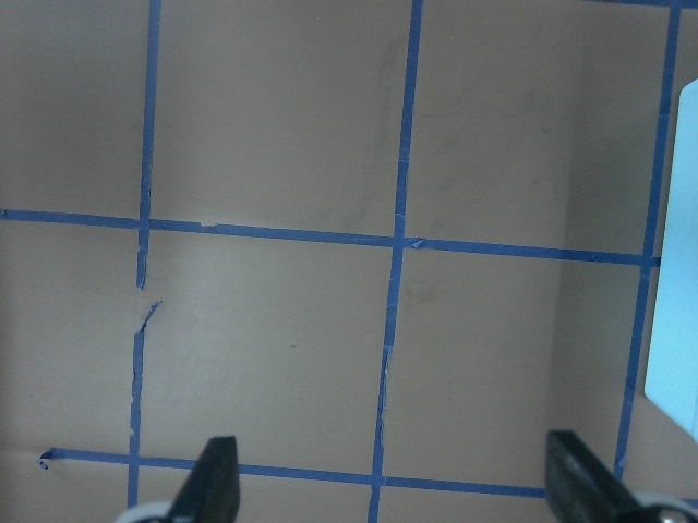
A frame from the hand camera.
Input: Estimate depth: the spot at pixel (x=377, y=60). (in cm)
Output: About 47.2 cm
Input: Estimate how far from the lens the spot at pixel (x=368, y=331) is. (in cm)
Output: About 49.6 cm
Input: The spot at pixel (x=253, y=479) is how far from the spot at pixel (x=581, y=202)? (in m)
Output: About 0.426 m
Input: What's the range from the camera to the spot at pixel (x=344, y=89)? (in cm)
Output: About 47.5 cm
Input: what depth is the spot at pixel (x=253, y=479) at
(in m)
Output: About 0.513 m
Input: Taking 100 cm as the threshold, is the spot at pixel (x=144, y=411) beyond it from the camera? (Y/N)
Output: N
